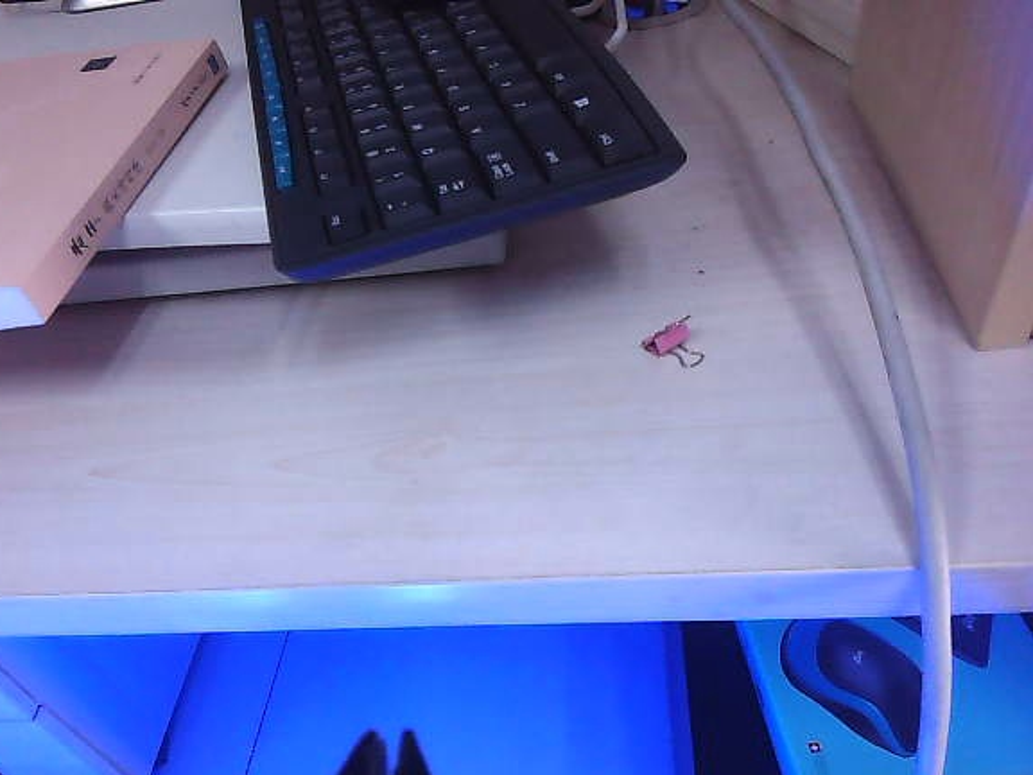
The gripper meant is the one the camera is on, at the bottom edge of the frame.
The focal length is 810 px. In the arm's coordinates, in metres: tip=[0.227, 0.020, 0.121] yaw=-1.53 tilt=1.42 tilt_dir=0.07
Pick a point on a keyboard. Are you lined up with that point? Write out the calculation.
Keyboard: pixel (422, 126)
Where the gripper would land if lowered straight down: below the image
Gap right in the image ≈ -0.020 m
Gap up in the image ≈ 0.260 m
Image right, in the arm's axes = (cos(yaw), sin(yaw)) = (cos(-1.53), sin(-1.53)) = (0.041, -0.999)
Image up, in the arm's axes = (-sin(yaw), cos(yaw)) = (0.999, 0.041)
Move = gap right × image right + gap up × image up = -0.020 × (0.041, -0.999) + 0.260 × (0.999, 0.041) = (0.259, 0.031) m
Goal = tip + move = (0.227, 0.020) + (0.259, 0.031) = (0.486, 0.051) m
Distance to move = √(0.259² + 0.031²) = 0.261 m
Lined up (within 0.02 m)? 0.261 ≥ 0.02, so no
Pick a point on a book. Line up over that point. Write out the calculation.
Book: pixel (20, 162)
Where the gripper would land if lowered straight down: below the image
Gap right in the image ≈ -0.197 m
Gap up in the image ≈ 0.287 m
Image right, in the arm's axes = (cos(yaw), sin(yaw)) = (cos(-1.53), sin(-1.53)) = (0.041, -0.999)
Image up, in the arm's axes = (-sin(yaw), cos(yaw)) = (0.999, 0.041)
Move = gap right × image right + gap up × image up = -0.197 × (0.041, -0.999) + 0.287 × (0.999, 0.041) = (0.279, 0.209) m
Goal = tip + move = (0.227, 0.020) + (0.279, 0.209) = (0.506, 0.229) m
Distance to move = √(0.279² + 0.209²) = 0.349 m
Lined up before moving (within 0.02 m)? 0.349 ≥ 0.02, so no
